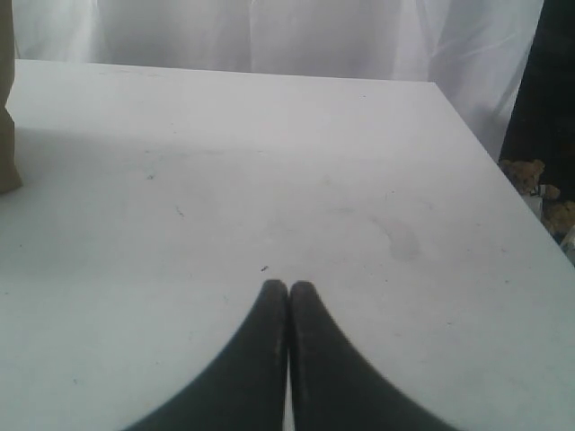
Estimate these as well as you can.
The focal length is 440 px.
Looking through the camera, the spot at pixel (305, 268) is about 36.7 cm away.
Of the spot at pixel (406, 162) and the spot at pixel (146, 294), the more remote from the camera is the spot at pixel (406, 162).
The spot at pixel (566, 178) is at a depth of 105.5 cm.
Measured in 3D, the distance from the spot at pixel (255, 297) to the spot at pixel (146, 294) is 8.1 cm.
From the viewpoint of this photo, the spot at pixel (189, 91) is 64.7 cm away.
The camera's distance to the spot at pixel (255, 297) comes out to 33.8 cm.
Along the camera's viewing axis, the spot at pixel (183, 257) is 36.9 cm out.
